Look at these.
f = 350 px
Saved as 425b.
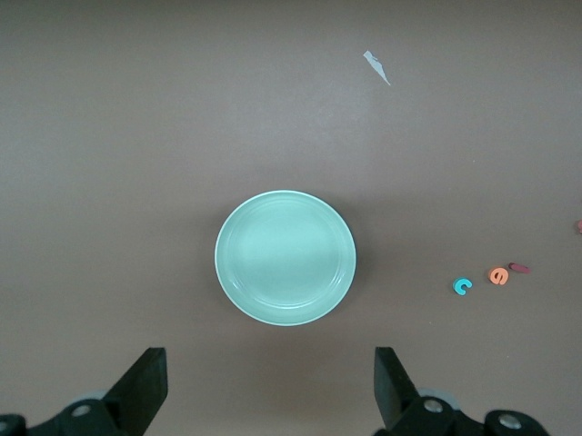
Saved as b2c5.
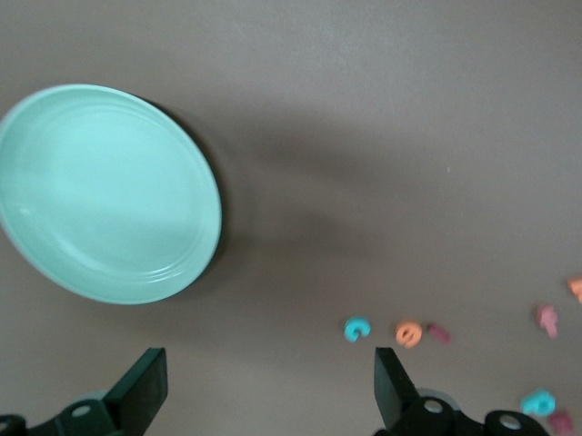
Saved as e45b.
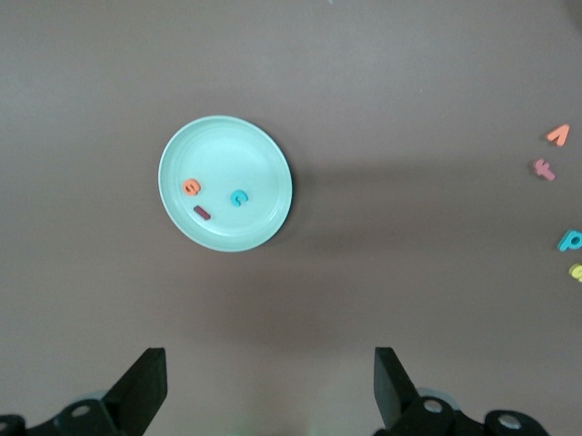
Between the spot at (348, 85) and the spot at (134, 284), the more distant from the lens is the spot at (134, 284).
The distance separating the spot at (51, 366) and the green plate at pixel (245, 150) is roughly 59.7 cm.
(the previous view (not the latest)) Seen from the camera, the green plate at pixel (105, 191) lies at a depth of 31.8 cm.
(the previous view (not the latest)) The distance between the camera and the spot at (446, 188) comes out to 30.8 cm.
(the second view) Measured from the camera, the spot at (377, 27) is 26.5 cm away.
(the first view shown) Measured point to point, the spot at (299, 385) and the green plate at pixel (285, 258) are 21.2 cm apart.
